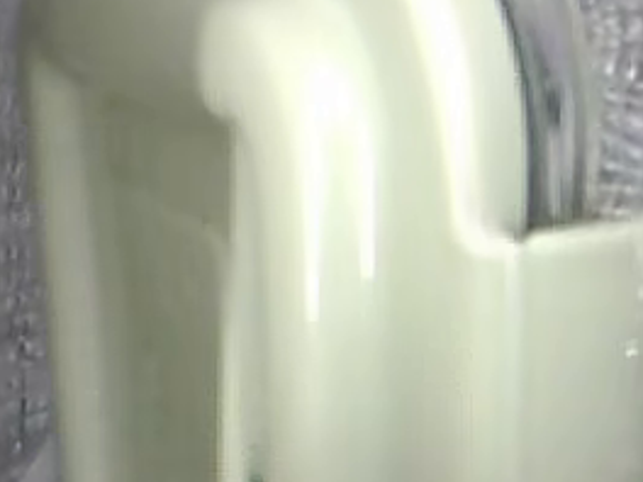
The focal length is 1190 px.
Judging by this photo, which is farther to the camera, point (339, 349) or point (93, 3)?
point (93, 3)

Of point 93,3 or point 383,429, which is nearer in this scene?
point 383,429

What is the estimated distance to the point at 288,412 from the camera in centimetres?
9.9

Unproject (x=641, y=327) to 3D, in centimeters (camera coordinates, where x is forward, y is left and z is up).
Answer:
(9.1, -2.5, -0.7)

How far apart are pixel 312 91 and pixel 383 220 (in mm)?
11

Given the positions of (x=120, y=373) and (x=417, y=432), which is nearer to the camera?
(x=417, y=432)

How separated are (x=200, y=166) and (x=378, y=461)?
3.6 cm

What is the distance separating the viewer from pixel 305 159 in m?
0.094

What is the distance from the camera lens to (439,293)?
0.295 feet

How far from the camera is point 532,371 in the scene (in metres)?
0.089

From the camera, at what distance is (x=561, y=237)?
8.7 centimetres

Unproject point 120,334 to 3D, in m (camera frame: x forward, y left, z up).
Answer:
(0.141, 0.023, -0.011)

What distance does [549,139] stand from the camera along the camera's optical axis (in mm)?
89

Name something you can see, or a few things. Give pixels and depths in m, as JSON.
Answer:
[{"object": "lunch box", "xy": [403, 385], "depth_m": 0.093}]

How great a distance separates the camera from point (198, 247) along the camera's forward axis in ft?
0.392

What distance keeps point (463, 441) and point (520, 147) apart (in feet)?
0.075

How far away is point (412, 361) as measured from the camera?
0.092 m
